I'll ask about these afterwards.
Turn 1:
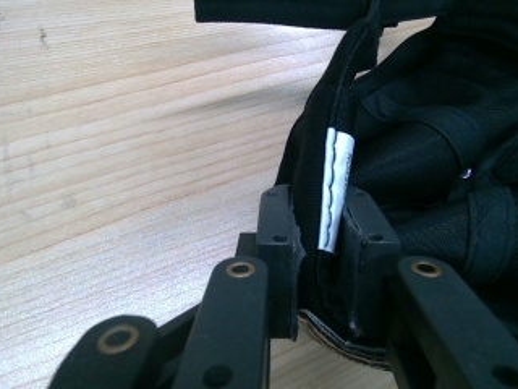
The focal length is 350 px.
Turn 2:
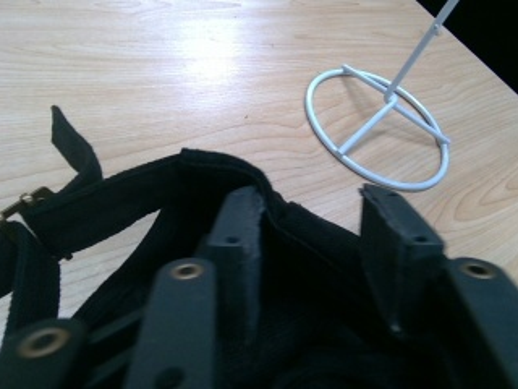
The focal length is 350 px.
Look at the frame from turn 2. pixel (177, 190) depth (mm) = 124
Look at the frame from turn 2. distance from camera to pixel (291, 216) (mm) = 107
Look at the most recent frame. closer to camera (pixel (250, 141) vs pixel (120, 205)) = pixel (120, 205)
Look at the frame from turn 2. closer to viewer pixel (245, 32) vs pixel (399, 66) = pixel (245, 32)
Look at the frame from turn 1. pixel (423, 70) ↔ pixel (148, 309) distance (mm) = 147
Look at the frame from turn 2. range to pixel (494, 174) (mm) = 312
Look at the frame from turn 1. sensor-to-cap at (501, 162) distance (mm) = 108
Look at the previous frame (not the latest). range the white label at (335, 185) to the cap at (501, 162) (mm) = 60
